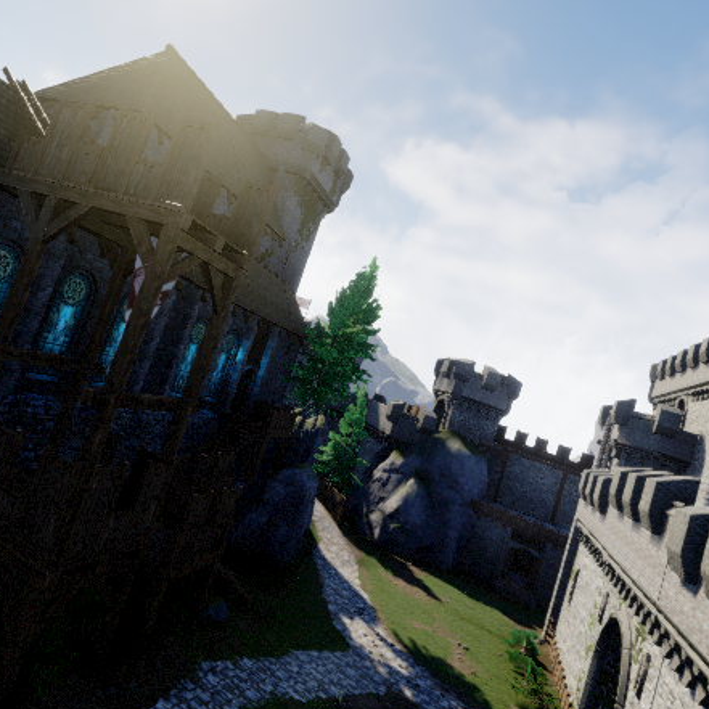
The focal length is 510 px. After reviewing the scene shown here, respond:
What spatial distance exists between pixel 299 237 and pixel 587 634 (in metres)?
29.5

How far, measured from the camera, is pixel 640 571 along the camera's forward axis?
66.3ft

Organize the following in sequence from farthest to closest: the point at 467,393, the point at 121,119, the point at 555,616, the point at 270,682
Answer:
the point at 467,393 > the point at 555,616 > the point at 270,682 > the point at 121,119

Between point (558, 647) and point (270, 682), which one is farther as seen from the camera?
point (558, 647)

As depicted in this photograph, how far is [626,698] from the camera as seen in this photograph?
19.7m

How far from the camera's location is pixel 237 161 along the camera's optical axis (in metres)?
29.9

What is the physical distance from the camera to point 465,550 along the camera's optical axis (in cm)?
4592

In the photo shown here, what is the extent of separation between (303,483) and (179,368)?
11.1 metres

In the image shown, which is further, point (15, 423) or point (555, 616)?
point (555, 616)

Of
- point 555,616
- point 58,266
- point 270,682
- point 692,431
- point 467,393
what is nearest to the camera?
point 58,266

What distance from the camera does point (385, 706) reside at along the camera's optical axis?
21.6m

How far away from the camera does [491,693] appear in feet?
87.8

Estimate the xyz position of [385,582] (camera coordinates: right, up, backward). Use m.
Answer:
(1.86, -15.28, -36.33)

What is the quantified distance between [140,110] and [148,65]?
17.9ft

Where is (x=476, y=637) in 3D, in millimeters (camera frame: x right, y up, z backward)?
(7132, -16837, -33004)

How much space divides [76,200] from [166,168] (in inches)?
103

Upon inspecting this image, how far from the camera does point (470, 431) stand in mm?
51462

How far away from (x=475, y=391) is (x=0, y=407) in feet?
138

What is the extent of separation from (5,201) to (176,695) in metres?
14.7

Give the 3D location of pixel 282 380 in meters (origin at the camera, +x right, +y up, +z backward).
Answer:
(-4.83, -1.56, -33.35)

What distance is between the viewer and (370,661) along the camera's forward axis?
25208 millimetres

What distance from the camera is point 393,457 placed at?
4936 centimetres

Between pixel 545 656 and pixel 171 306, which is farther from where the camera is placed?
pixel 545 656
